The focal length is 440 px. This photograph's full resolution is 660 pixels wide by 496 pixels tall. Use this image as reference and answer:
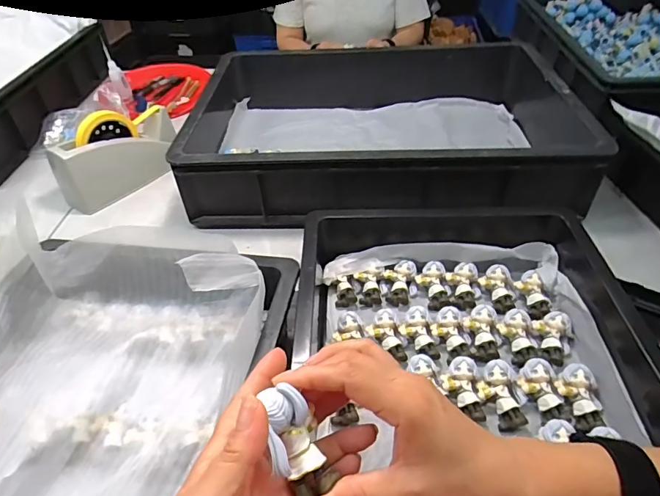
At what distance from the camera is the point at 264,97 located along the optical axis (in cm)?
109.2

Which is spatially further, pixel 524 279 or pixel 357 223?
pixel 357 223

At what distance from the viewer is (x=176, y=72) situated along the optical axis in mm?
991

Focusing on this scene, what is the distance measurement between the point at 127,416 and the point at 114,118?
18.11 inches

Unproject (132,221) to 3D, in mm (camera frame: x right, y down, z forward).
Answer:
(-302, -40, 668)

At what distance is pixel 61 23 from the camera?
37.15 inches

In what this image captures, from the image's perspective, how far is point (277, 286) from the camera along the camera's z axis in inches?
17.14

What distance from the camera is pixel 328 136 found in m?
0.796

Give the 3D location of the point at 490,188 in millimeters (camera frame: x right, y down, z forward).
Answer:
(214, -80, 588)

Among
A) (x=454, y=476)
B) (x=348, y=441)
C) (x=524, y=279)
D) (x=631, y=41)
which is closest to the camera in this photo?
(x=454, y=476)

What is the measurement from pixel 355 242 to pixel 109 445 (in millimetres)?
349

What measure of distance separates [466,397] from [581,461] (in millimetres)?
167

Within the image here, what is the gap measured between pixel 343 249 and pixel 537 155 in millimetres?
261

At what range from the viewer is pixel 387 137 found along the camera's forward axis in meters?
0.789

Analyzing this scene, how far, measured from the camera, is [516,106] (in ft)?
2.555

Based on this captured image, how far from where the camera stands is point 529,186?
22.82 inches

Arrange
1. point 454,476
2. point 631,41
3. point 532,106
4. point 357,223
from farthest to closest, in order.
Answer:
point 631,41, point 532,106, point 357,223, point 454,476

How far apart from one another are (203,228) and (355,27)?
2.421ft

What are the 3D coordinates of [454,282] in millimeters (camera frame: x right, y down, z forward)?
(148, 41, 525)

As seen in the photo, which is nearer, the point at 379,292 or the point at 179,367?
the point at 179,367

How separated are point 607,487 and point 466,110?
2.317 feet

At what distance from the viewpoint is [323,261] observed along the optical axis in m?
0.530

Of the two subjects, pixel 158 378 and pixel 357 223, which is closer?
pixel 158 378
